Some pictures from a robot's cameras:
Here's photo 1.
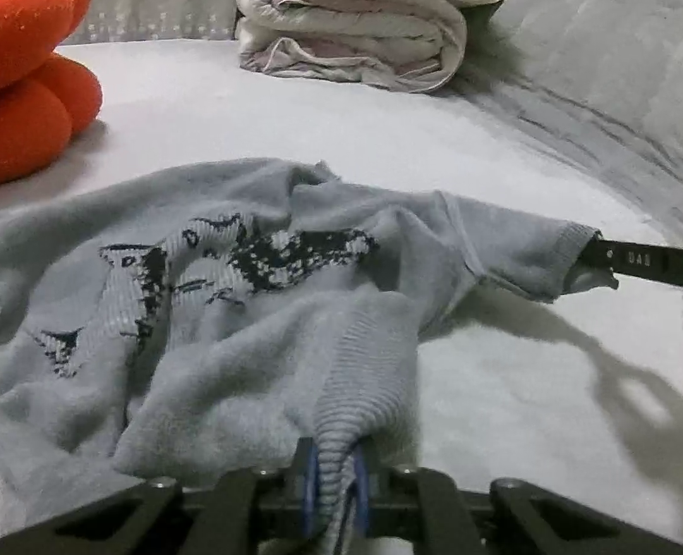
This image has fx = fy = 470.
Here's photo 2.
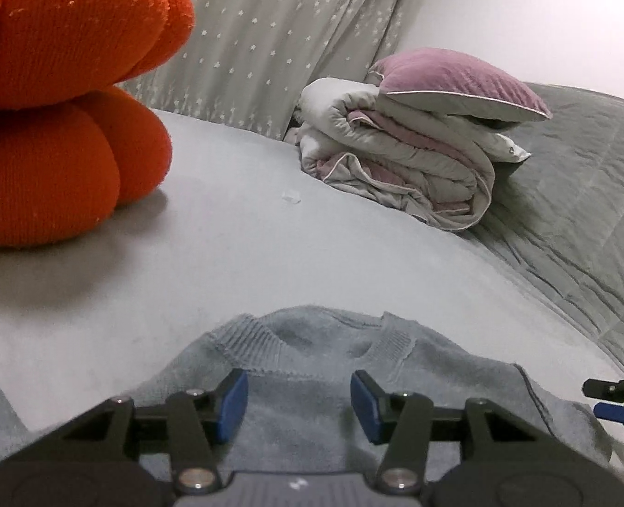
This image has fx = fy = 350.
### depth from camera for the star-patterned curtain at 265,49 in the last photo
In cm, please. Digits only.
156.5

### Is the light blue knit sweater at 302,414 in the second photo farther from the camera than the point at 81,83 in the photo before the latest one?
No.

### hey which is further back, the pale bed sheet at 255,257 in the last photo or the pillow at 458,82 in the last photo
pillow

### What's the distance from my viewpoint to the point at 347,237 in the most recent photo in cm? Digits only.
40.8

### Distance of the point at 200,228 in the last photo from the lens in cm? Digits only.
27.8

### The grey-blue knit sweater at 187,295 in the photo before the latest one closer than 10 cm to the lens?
No.

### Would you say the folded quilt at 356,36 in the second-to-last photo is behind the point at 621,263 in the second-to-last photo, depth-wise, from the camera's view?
Yes.

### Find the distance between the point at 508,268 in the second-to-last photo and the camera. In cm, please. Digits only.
29.0

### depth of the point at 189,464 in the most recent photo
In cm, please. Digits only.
5.7

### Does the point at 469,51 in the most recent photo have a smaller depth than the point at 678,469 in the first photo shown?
No.

